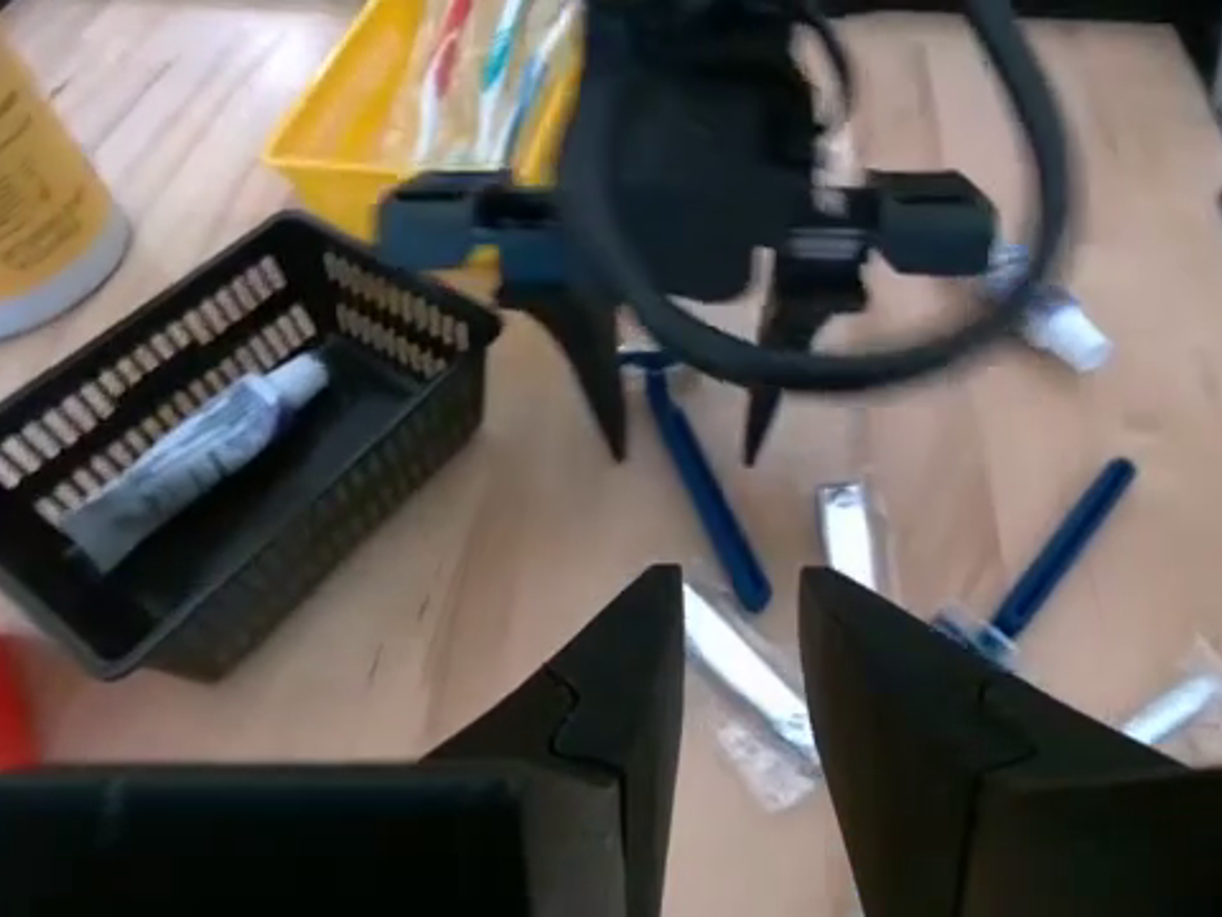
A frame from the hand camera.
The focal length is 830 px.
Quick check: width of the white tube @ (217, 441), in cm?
2.2 centimetres or so.
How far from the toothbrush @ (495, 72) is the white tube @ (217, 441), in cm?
I get 21.3 centimetres.
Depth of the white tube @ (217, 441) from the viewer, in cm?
28.2 centimetres or so.
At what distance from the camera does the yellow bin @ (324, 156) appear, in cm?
35.8 centimetres.
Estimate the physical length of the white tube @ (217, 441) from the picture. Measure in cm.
around 10.0 centimetres
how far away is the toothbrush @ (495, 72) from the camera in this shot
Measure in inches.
15.0 inches, roughly.
